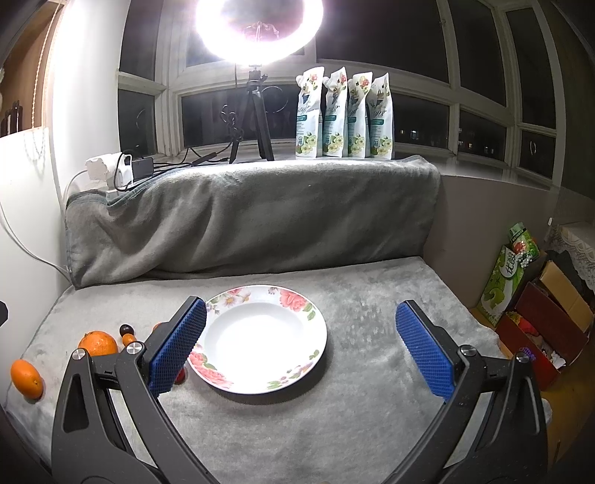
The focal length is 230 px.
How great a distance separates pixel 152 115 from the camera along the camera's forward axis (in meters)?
0.83

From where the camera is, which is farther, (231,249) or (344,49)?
(344,49)

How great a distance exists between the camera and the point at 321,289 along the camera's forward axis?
372mm

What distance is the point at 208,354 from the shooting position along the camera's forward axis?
23.7 centimetres

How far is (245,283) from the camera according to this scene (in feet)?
1.29

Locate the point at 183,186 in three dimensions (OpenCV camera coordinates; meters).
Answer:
(-0.197, -0.082, 0.347)

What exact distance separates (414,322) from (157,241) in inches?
16.38

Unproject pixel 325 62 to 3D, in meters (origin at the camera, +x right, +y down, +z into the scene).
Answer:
(0.129, -0.842, 0.884)

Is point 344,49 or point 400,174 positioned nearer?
point 400,174

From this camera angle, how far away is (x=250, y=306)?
0.32 meters

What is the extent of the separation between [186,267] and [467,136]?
1.62 metres

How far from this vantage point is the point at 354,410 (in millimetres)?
180

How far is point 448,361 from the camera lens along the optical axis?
0.06m

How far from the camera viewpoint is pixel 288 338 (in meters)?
0.28

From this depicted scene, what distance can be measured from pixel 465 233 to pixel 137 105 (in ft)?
4.15

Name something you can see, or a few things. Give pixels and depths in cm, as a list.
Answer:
- grey blanket [242,212]: 36.5 cm

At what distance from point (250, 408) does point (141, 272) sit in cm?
33.7
